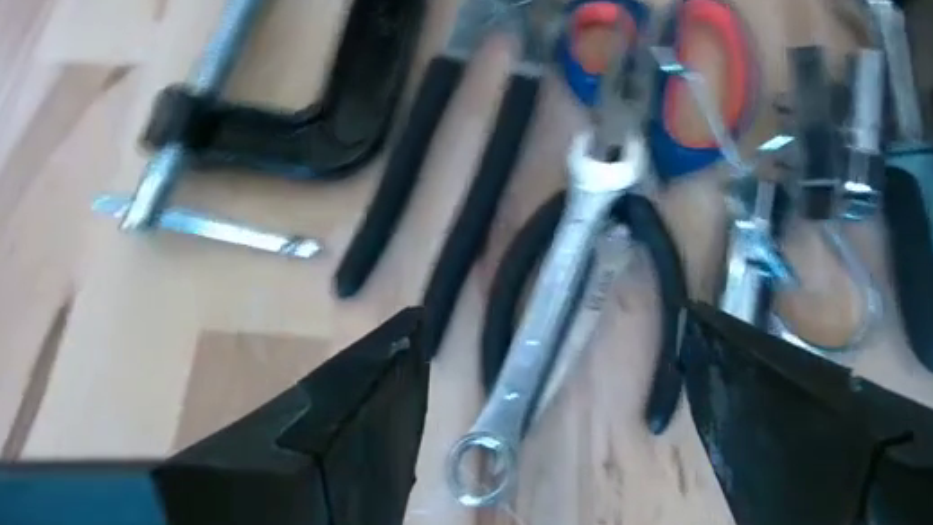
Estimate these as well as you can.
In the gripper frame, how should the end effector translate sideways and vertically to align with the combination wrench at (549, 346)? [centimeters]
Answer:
Right by 0.7 cm / down by 4.3 cm
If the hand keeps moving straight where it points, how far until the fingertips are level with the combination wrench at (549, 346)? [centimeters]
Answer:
About 6.8 cm
